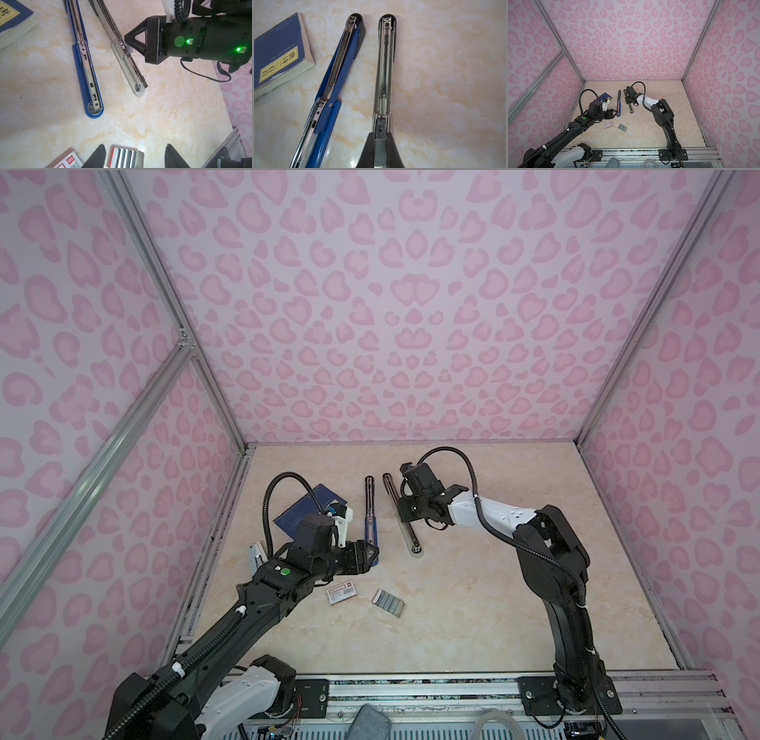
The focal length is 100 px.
### In the end effector's frame, where vertically is the blue stapler at (87, 71) compared with the gripper's line of pointing in cm? Just the number. Positive means up.
2.9

### gripper has to go left to reach the blue stapler at (87, 71)?
yes

### Question for the scene: gripper goes 8 cm ahead in its facing direction — is the blue stapler at (87, 71) still beyond it?
yes

